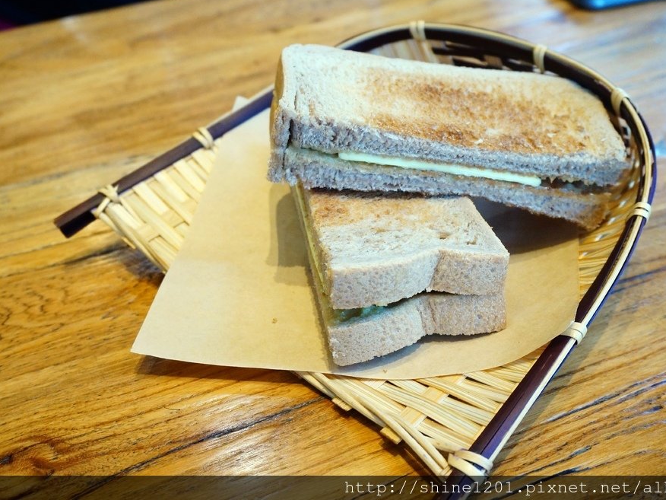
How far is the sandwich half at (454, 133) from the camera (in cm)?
27.2
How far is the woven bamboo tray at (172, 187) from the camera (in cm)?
26.5
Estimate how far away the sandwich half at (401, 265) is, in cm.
24.6
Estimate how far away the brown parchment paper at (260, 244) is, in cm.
26.7
